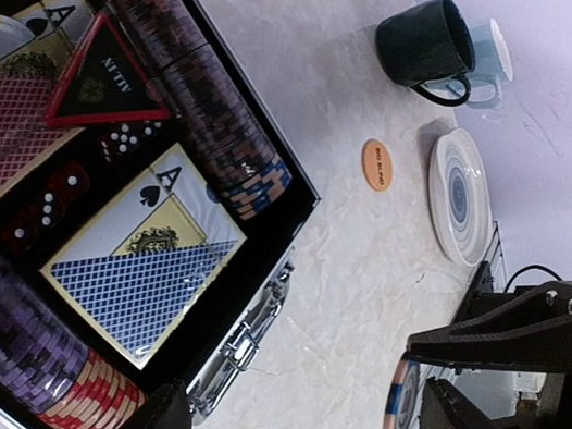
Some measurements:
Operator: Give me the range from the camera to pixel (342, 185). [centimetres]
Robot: About 31 centimetres from the camera.
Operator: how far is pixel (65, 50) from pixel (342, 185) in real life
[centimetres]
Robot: 23 centimetres
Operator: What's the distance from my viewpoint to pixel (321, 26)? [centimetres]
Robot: I'd estimate 31 centimetres.
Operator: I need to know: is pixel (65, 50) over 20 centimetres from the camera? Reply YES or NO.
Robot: NO.
